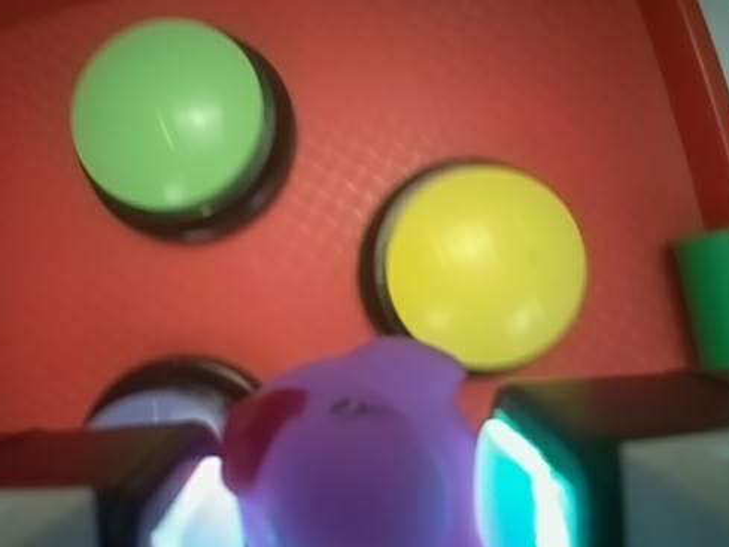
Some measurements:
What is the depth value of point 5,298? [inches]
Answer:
8.0 in from the camera.
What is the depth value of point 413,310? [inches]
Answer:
6.8 in from the camera.
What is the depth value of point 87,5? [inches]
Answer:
8.2 in from the camera.
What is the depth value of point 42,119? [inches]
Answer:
8.1 in from the camera.
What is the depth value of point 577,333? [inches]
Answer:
8.1 in from the camera.
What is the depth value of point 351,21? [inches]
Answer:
8.3 in from the camera.
